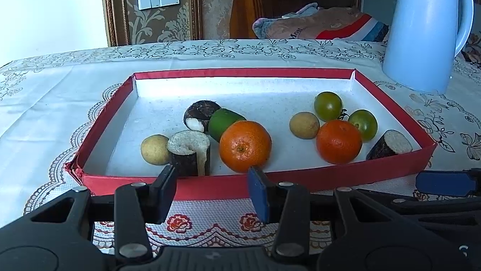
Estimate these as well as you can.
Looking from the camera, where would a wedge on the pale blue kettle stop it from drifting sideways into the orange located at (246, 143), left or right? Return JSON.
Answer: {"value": "left"}
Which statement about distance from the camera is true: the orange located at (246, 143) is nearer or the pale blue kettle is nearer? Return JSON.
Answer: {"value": "the orange is nearer"}
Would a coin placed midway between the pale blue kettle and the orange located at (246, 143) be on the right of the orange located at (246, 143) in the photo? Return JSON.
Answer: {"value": "yes"}
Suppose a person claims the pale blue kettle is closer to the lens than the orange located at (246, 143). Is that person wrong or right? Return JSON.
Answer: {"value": "wrong"}
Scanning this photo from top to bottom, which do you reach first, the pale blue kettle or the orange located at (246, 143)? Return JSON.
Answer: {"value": "the pale blue kettle"}
